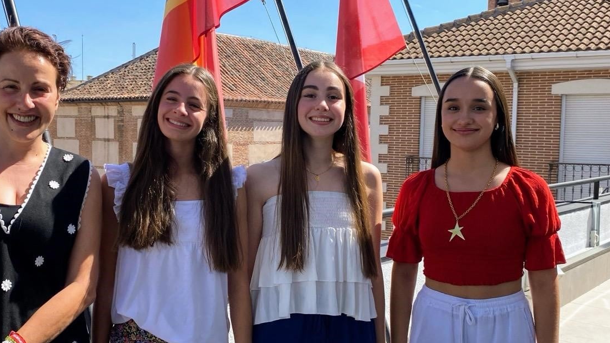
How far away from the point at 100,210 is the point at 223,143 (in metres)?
0.49

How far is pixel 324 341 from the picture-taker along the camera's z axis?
2.16 metres

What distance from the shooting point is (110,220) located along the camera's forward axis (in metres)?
2.07

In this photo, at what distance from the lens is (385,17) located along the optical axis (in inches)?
200

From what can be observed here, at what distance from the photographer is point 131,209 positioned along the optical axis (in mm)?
1987

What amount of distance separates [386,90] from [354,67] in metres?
11.0

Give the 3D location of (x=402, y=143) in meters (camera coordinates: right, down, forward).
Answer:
(2.36, -0.69, 15.43)

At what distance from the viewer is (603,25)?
14.0 m

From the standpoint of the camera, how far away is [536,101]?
14.0 metres

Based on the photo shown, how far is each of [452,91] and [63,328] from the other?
5.03ft

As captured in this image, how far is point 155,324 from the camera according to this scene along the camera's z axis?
6.42 ft

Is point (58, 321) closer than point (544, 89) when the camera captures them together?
Yes

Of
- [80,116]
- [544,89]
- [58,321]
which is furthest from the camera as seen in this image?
[80,116]

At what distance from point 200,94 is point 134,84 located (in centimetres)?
2531

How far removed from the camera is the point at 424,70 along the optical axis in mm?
15216

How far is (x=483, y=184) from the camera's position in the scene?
2.27m

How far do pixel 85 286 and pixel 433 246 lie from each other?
120 cm

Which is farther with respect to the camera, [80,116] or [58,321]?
[80,116]

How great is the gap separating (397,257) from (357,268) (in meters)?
0.20

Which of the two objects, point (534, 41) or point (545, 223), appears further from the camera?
point (534, 41)

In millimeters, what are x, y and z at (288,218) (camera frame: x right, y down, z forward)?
(-59, 164, 2204)

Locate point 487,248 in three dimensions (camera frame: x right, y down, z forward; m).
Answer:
(0.62, 0.26, 2.19)

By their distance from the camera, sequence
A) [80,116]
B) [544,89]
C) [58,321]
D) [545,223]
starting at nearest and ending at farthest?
[58,321], [545,223], [544,89], [80,116]
